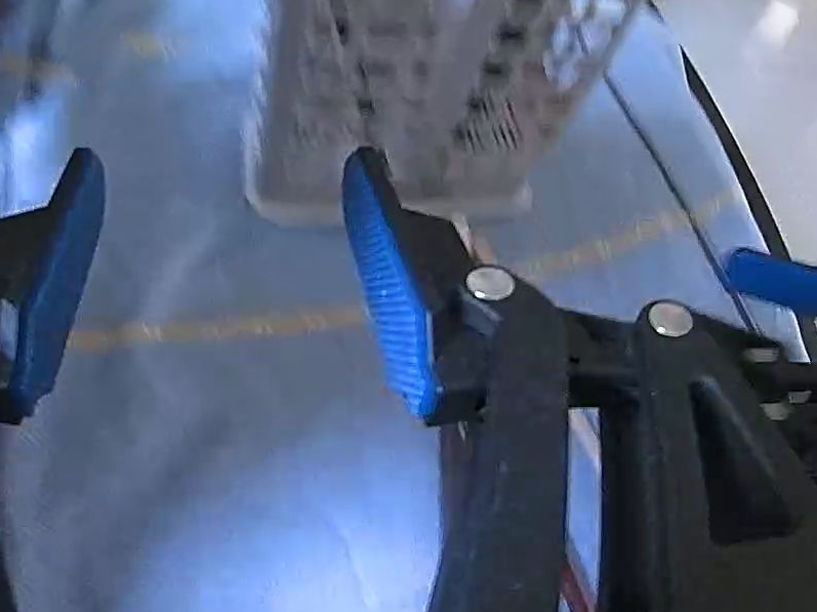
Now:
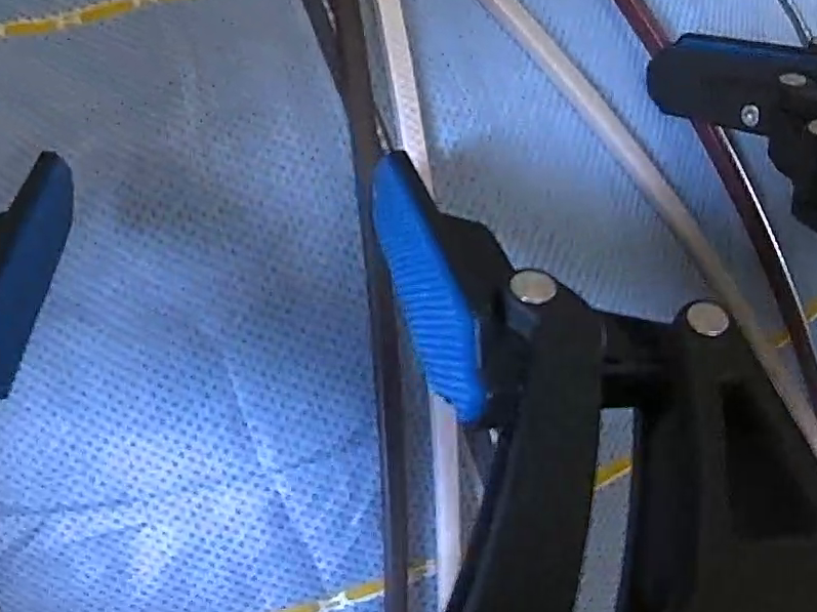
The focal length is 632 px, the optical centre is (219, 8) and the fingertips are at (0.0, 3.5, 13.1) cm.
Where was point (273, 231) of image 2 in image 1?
[392, 465]
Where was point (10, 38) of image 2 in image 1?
[222, 336]
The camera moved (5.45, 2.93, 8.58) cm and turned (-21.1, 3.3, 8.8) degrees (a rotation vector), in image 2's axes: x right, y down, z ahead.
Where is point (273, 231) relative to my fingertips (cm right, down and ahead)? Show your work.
Match in image 1: (392, 465)
Lens distortion: too large to triangulate
Depth by eye ~ 13.4 cm
Right of the camera ~ 1.2 cm
Down from the camera ~ 5.0 cm
Offset = (right, down, depth) - fingertips = (1.2, 5.0, 13.4) - (0.0, 3.5, 13.1) = (1.2, 1.5, 0.3) cm
Would closing now pinch that exact spot? maybe
